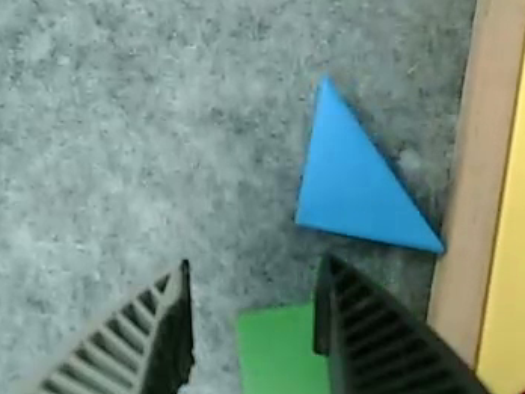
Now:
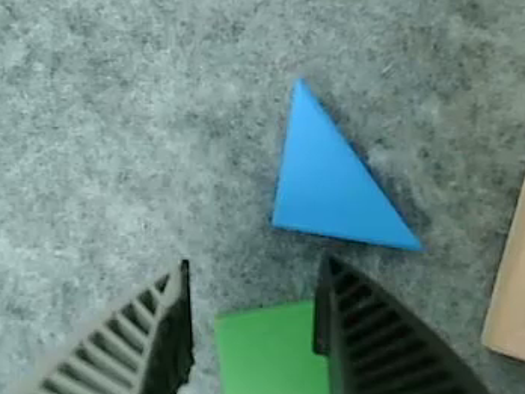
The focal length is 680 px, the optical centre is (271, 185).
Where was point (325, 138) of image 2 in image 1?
[349, 137]
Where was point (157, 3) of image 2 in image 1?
[183, 0]
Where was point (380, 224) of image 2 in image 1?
[404, 224]
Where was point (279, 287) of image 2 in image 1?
[300, 286]
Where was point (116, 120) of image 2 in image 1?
[141, 115]
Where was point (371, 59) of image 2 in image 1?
[397, 60]
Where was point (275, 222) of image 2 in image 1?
[298, 221]
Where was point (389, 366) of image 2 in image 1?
on the gripper
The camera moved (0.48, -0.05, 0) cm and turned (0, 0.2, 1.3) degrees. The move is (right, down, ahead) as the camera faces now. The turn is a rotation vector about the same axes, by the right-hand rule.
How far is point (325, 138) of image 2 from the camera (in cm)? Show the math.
Match in image 1: (349, 137)
Lens distortion: small
Without the rotation = (349, 137) rotated by (0, -0.2, -1.3) degrees = (345, 135)
Parallax in x = 345 - 325 = 20 px
Pixels from centre = 345 - 271 = 74 px
Depth = (focal length · move right - pixels from centre · move ahead) / parallax = (680 · 0.48 - 74 · 0) / 20 = (326.4 - 0) / 20 = 326.4 / 20 = 16.3 cm
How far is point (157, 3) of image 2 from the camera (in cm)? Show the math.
Match in image 1: (183, 0)
Lens distortion: small
Without the rotation = (183, 0) rotated by (0, -0.2, -1.3) degrees = (176, 2)
Parallax in x = 176 - 157 = 19 px
Pixels from centre = 176 - 271 = -95 px
Depth = (focal length · move right - pixels from centre · move ahead) / parallax = (680 · 0.48 - (-95) · 0) / 19 = (326.4 - 0) / 19 = 326.4 / 19 = 17.2 cm
